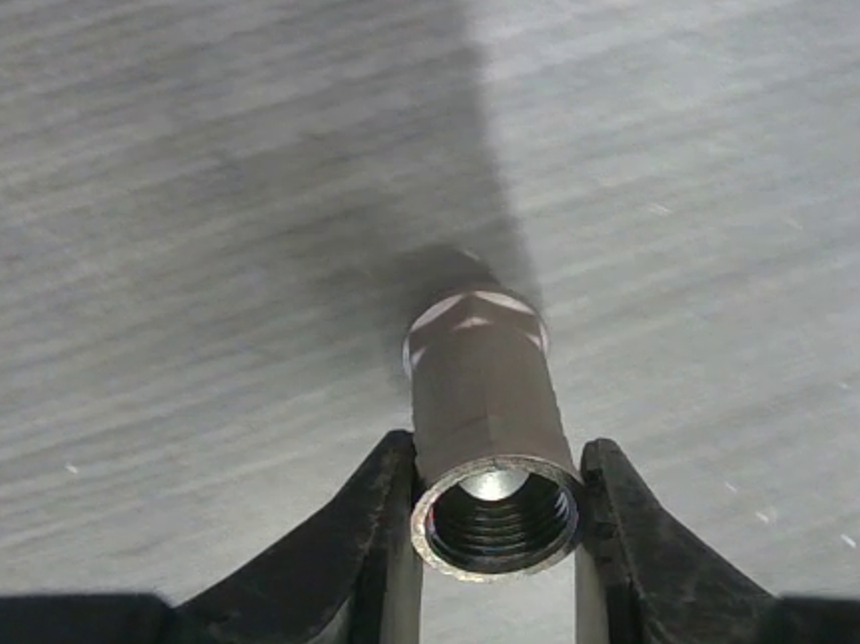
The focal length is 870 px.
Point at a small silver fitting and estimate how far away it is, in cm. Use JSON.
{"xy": [495, 515], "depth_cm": 13.0}
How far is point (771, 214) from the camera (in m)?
0.16
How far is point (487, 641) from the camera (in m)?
0.22
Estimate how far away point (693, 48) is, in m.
0.14
